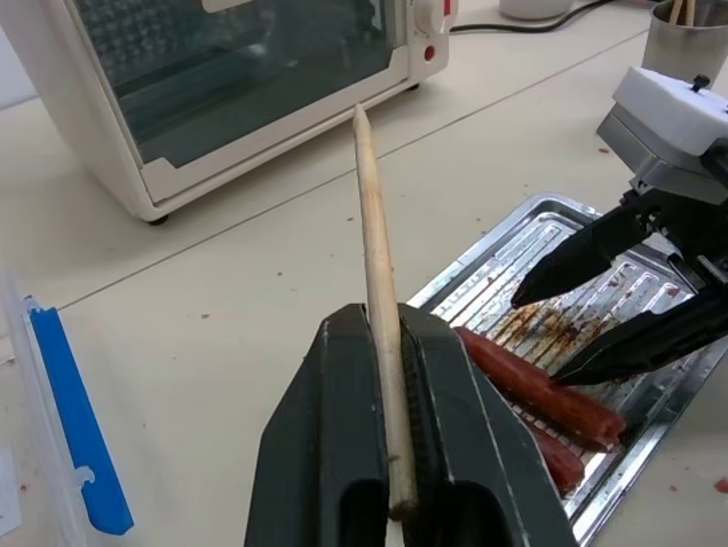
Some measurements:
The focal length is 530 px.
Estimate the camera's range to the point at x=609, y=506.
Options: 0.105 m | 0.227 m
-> 0.227 m
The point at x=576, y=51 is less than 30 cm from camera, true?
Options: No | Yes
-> No
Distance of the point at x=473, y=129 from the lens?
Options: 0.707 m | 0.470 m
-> 0.470 m
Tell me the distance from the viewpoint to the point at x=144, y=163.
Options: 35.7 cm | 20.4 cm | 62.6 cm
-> 35.7 cm
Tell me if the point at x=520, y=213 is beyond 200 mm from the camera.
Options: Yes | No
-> Yes
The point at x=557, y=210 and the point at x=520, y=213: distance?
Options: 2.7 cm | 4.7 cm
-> 2.7 cm
